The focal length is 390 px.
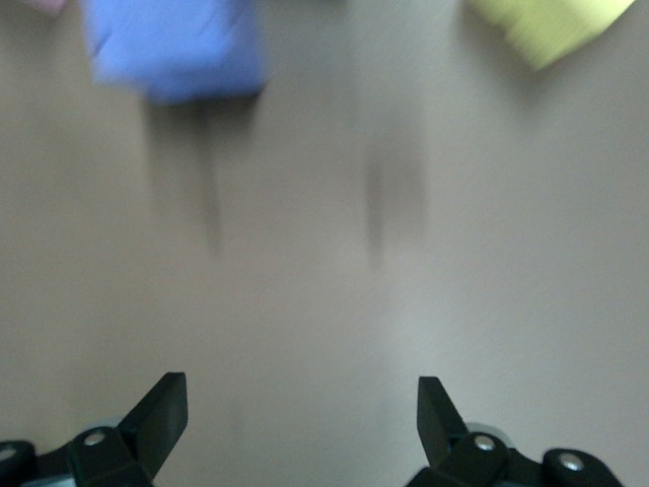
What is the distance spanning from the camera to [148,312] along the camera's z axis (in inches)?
10.09

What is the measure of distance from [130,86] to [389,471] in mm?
292

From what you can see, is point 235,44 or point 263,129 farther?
point 263,129

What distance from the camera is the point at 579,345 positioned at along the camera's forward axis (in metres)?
0.233

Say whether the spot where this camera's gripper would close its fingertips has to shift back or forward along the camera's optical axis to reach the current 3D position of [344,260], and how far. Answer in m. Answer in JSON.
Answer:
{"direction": "forward", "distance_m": 0.072}

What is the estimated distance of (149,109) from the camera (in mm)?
230

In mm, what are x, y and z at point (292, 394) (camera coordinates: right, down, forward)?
(-23, 96, 258)

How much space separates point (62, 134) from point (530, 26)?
26.7 cm

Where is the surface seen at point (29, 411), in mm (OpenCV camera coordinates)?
(-215, 118, 281)

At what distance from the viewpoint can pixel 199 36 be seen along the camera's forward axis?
16.4 cm

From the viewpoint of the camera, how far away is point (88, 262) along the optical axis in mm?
253

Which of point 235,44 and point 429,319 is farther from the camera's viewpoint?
point 429,319

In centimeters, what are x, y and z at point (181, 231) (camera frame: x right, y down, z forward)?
(-9.1, -1.0, 24.3)

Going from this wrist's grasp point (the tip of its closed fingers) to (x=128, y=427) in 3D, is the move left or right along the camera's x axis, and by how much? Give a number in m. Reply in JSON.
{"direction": "left", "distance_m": 0.048}

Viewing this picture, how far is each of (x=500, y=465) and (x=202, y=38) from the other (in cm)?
18.4

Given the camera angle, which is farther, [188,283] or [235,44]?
[188,283]

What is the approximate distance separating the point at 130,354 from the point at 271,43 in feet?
0.712

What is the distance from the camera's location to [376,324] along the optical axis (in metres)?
0.242

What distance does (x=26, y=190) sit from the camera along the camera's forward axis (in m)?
0.247

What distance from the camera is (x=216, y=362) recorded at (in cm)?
25.9

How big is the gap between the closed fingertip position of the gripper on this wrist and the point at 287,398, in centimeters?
10.3

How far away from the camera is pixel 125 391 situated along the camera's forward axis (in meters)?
0.270

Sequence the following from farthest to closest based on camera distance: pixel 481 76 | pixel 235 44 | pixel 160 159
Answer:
1. pixel 160 159
2. pixel 481 76
3. pixel 235 44

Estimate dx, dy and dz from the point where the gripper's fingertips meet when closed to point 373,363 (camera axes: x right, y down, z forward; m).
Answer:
(0.039, 0.011, 0.083)

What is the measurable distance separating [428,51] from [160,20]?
133 millimetres

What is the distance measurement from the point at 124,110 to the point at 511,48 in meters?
0.220

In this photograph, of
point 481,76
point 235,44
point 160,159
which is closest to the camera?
point 235,44
